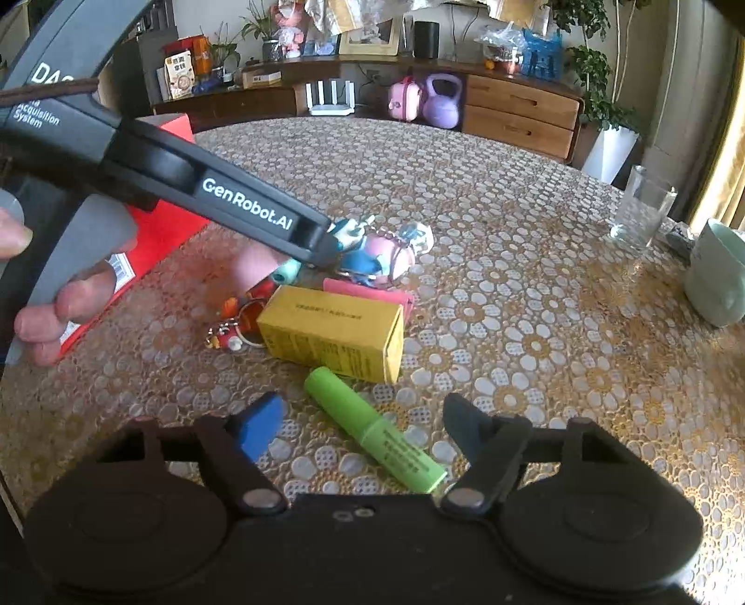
Question: gripper aperture needed for the green tube? Answer in centimeters.
Answer: I'd put it at 1.7 centimetres.

Question: Need depth of the green tube from the camera. Answer in centimeters.
Answer: It's roughly 14.4 centimetres from the lens.

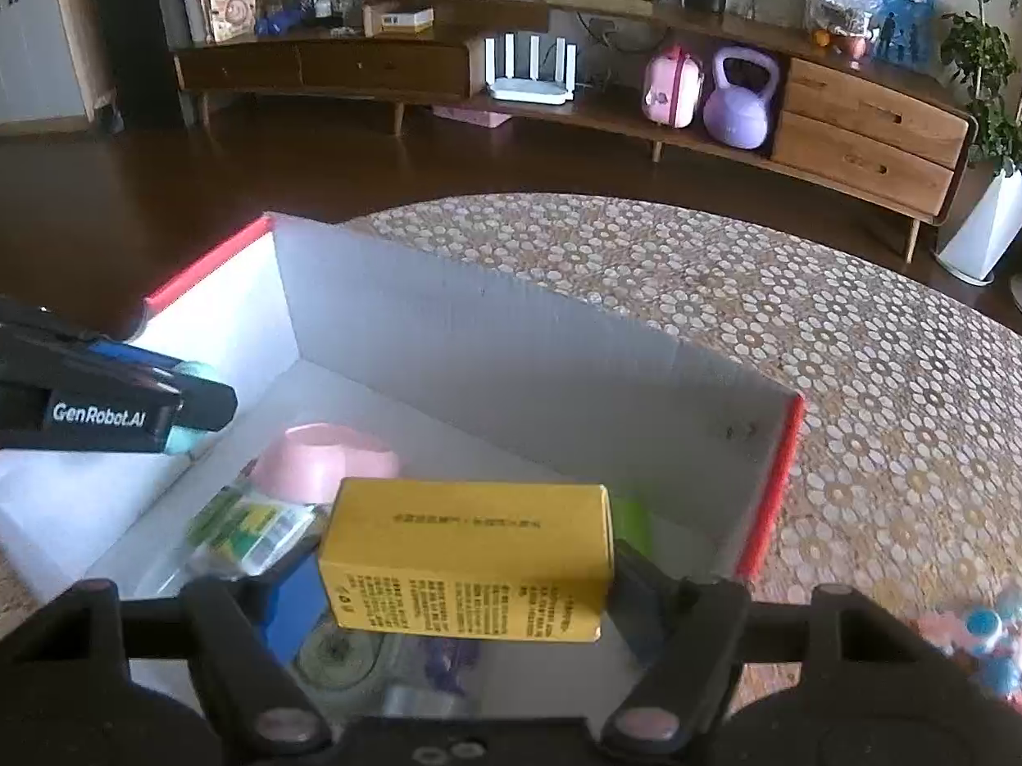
Question: gripper aperture needed for the yellow carton? Answer in centimeters.
Answer: I'd put it at 3.6 centimetres.

Question: Need depth of the yellow carton from the camera. Answer in centimeters.
Answer: It's roughly 12.3 centimetres from the lens.

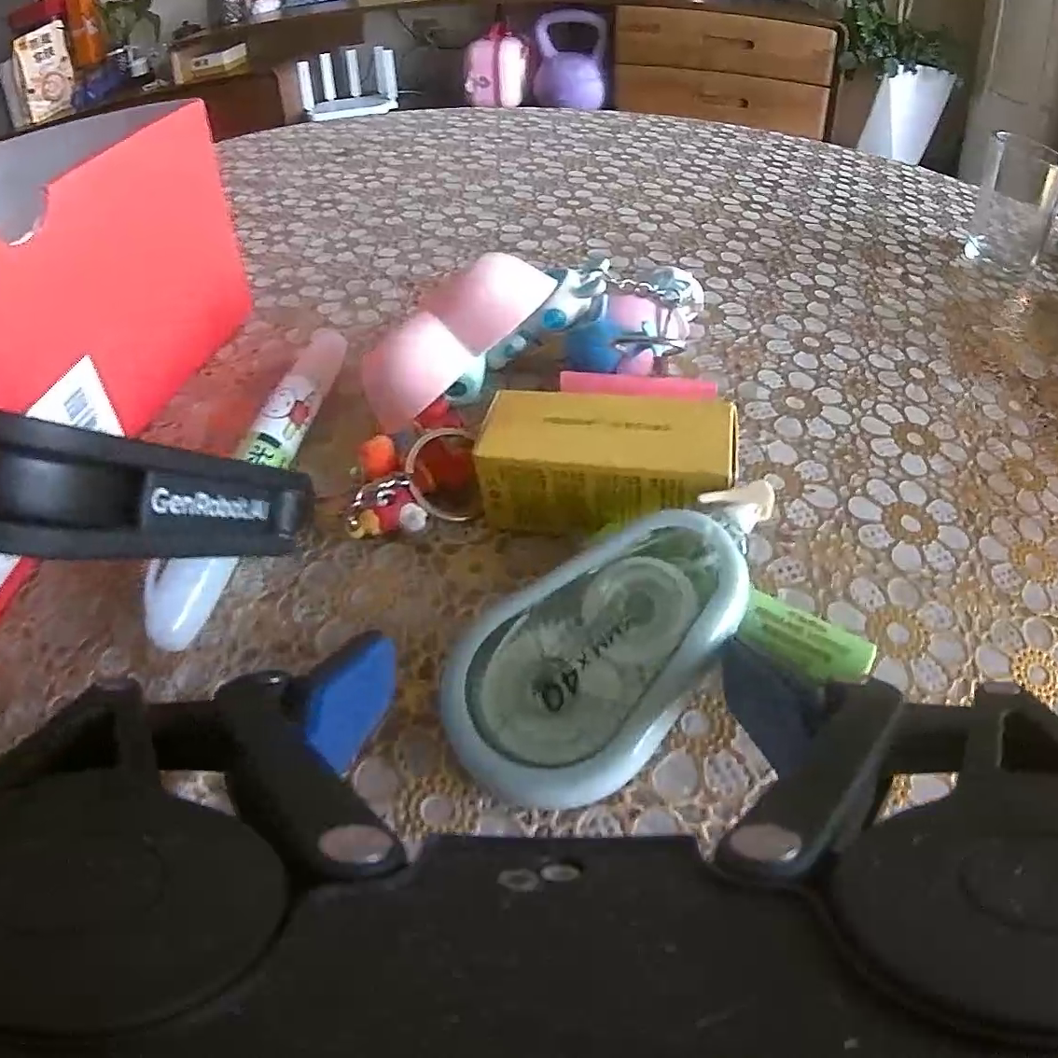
Question: Need depth of the yellow box from the camera. Answer in centimeters.
Answer: It's roughly 17.9 centimetres from the lens.

